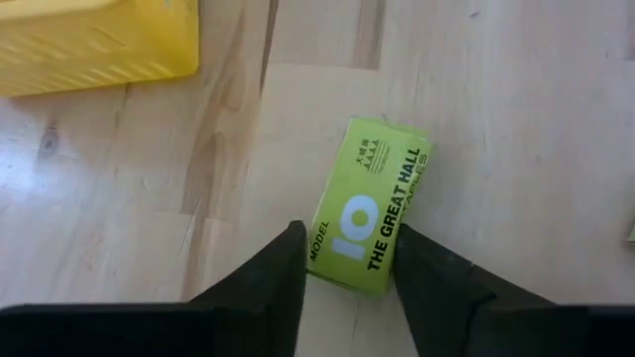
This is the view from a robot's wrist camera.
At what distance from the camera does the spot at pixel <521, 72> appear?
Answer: The camera's distance to the spot at pixel <521, 72> comes out to 4.8 inches.
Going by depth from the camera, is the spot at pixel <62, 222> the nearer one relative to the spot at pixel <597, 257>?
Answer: No
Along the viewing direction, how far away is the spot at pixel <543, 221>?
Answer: The spot at pixel <543, 221> appears at a camera distance of 4.4 inches.
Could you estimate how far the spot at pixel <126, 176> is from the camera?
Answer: Looking through the camera, the spot at pixel <126, 176> is about 5.3 inches away.
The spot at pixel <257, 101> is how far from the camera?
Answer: The spot at pixel <257, 101> sits 5.2 inches from the camera.
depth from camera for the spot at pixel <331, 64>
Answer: The range from the camera to the spot at pixel <331, 64> is 5.2 inches.
